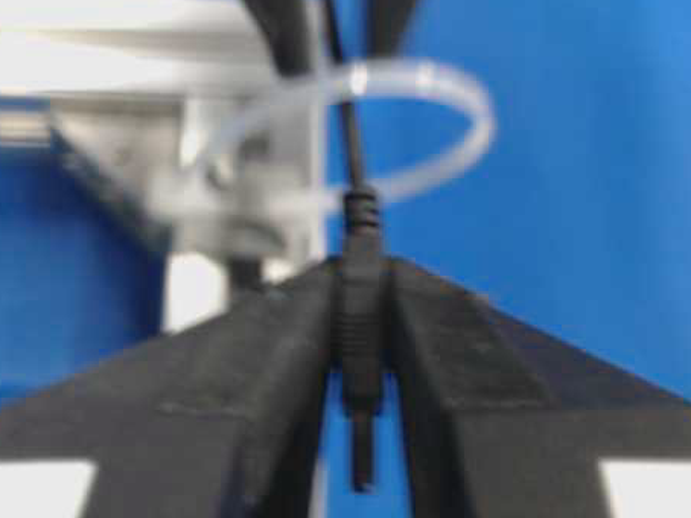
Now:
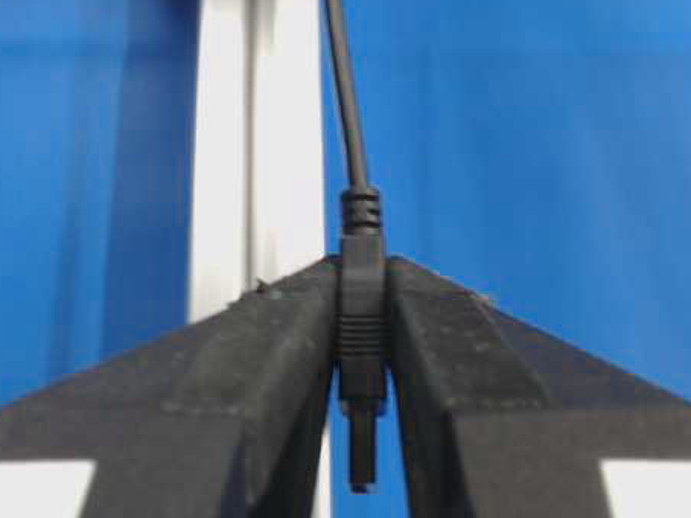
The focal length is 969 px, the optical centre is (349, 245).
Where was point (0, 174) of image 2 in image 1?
out of view
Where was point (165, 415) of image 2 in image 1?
on the gripper
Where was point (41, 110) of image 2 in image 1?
out of view
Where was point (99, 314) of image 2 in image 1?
out of view
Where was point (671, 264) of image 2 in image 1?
out of view
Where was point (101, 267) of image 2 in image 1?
out of view
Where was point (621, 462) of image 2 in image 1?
on the gripper
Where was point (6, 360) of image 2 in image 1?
out of view
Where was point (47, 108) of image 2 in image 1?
out of view
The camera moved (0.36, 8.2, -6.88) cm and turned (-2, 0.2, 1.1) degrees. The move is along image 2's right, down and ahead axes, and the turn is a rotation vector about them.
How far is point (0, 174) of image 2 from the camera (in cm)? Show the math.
In image 1: out of view, so can't triangulate
Depth by eye ≈ 24.6 cm
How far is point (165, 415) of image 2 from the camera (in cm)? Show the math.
In image 1: it moves with the camera, so can't triangulate
Depth by eye ≈ 7.5 cm
